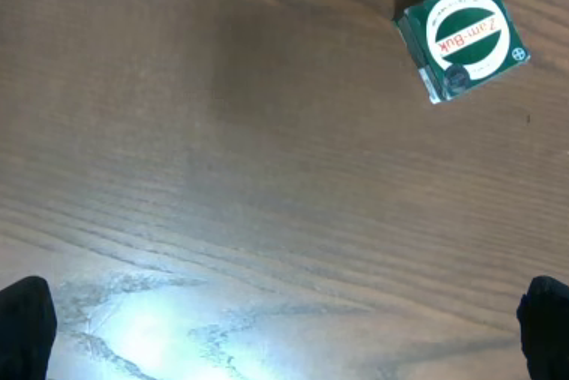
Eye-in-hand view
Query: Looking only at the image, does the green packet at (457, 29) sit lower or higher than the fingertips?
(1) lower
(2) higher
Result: (2)
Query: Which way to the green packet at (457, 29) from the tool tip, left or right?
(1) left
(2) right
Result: (2)
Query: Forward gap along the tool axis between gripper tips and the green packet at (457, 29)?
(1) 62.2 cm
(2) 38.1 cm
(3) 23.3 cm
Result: (3)
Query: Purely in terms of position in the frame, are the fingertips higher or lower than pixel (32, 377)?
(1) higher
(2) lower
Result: (1)
